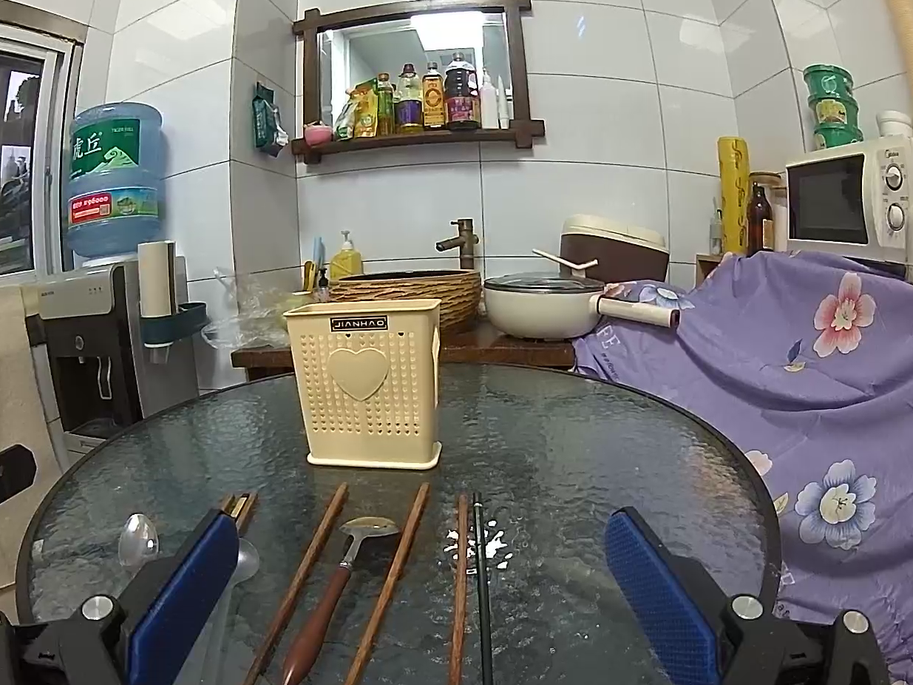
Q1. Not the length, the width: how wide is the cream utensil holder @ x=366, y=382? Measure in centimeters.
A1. Roughly 13 centimeters.

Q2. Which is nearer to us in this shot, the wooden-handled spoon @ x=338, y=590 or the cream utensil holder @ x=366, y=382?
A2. The wooden-handled spoon.

